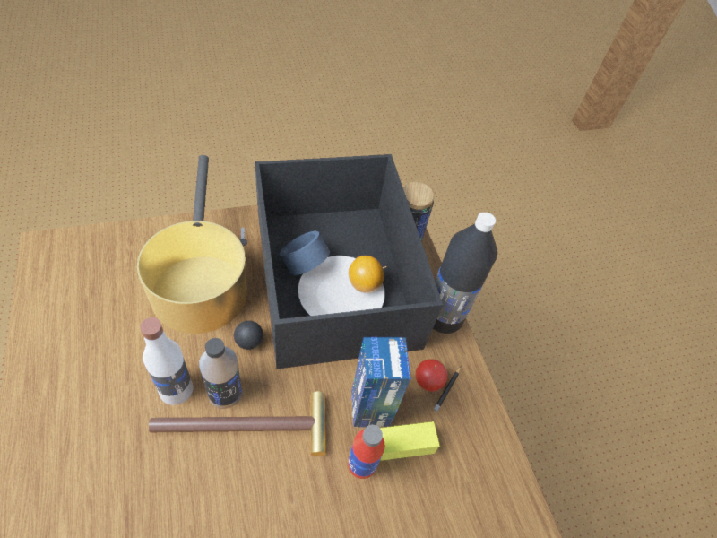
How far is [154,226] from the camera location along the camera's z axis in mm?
1209

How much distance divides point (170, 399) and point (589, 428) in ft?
5.417

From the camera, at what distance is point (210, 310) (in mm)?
1006

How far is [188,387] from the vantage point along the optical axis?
95.9 centimetres

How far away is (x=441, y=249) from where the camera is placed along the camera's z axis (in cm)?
246.4

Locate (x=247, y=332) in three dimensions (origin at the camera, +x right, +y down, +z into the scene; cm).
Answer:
(-21.0, 12.0, 101.1)

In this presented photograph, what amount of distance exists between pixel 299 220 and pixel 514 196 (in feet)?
5.772

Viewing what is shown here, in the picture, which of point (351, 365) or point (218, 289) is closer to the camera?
point (351, 365)

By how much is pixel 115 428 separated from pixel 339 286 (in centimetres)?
50.5

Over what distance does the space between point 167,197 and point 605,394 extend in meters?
2.073

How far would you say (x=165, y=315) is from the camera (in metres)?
1.017

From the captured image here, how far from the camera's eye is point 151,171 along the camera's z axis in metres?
2.565

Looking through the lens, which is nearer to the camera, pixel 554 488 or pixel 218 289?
pixel 218 289

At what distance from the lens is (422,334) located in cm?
103.4

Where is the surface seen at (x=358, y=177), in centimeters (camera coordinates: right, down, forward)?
(-0.1, -20.8, 120.9)

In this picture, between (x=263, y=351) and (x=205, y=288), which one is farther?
(x=205, y=288)

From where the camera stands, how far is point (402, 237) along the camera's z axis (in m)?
1.130

